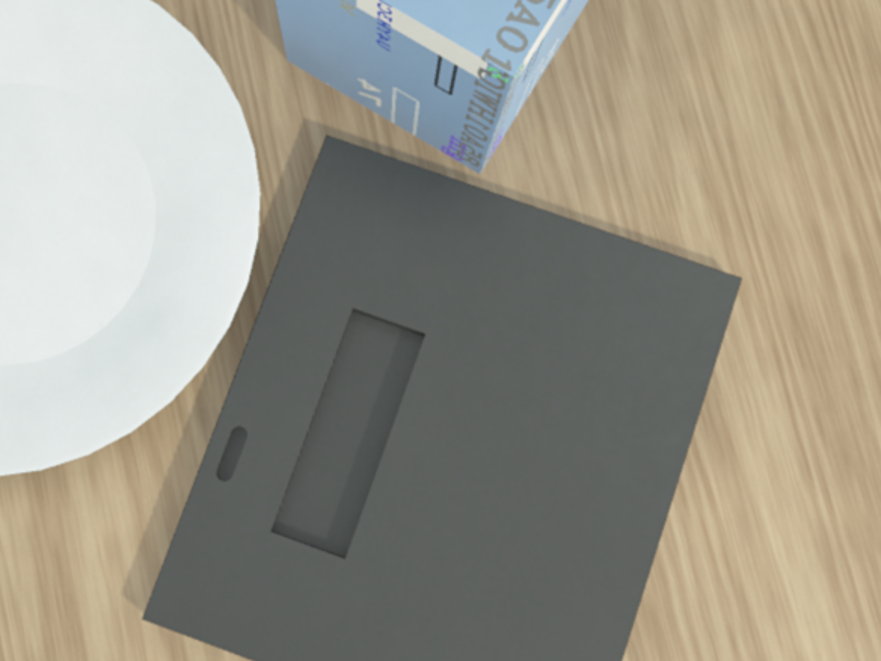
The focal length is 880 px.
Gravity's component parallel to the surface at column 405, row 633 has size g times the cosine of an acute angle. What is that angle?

90°

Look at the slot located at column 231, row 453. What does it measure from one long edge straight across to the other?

7 millimeters

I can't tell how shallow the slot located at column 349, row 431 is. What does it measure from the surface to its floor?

7 millimeters

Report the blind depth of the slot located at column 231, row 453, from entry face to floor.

5 millimeters

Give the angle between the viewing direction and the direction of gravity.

11°

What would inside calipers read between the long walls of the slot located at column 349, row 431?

30 millimeters

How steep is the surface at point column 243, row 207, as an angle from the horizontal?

23°

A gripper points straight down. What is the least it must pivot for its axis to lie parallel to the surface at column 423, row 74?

0°

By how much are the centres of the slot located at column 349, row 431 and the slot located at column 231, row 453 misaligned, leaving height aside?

45 millimeters

